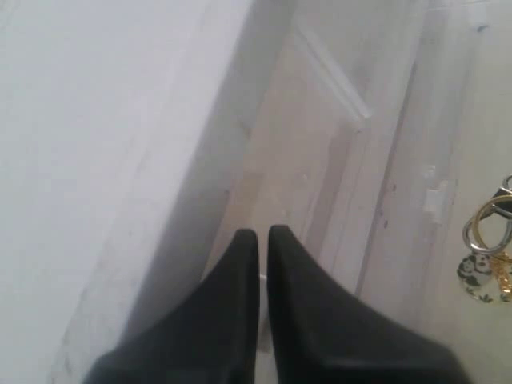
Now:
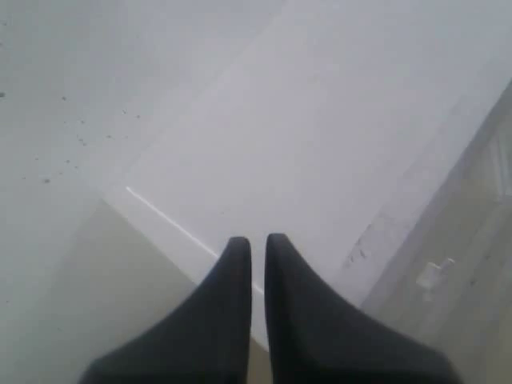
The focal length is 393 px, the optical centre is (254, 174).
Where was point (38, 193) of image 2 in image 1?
out of view
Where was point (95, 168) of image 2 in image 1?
out of view
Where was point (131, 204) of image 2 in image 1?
out of view
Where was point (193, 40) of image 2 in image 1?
out of view
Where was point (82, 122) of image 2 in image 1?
out of view
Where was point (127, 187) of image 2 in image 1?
out of view
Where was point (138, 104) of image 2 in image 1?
out of view
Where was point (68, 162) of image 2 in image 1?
out of view
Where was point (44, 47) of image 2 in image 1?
out of view
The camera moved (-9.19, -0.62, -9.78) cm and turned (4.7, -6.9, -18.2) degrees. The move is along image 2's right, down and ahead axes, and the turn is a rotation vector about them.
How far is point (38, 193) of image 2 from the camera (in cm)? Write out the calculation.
Match in image 1: out of view, so can't triangulate
Depth ≈ 32.6 cm
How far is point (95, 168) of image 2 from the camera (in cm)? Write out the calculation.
Match in image 1: out of view, so can't triangulate
Depth ≈ 35.0 cm
